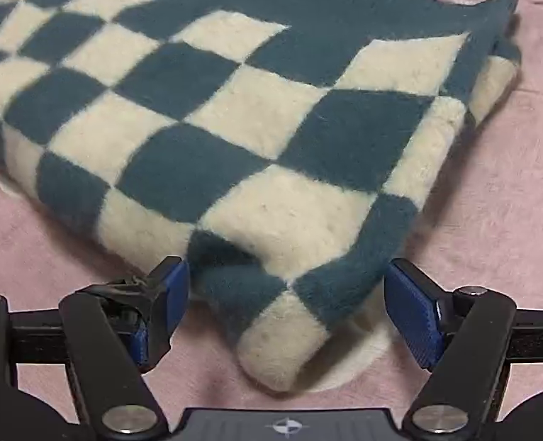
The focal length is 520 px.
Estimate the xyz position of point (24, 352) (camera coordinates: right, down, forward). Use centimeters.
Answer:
(-4.2, 2.4, 8.2)

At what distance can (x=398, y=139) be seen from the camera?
0.192 metres

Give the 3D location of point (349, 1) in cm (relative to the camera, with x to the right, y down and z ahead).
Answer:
(4.3, -11.9, 27.1)

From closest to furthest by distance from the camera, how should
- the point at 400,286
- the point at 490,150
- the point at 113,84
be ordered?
1. the point at 400,286
2. the point at 490,150
3. the point at 113,84

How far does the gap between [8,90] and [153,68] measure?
3.42 inches

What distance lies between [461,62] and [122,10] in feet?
0.667

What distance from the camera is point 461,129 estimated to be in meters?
0.192

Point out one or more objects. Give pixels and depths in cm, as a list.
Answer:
- checkered garment (200, 100): 23.2 cm

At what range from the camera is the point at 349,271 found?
164 millimetres

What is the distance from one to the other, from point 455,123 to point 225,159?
0.090m

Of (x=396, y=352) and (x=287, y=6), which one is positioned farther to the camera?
(x=287, y=6)

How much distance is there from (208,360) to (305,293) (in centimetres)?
4.6

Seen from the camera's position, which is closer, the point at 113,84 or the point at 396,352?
the point at 396,352

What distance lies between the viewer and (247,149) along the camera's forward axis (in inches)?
8.16

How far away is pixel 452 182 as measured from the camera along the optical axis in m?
0.202

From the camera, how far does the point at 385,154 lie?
0.624 ft

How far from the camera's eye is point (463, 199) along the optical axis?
196 mm

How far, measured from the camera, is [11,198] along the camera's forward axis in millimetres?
258
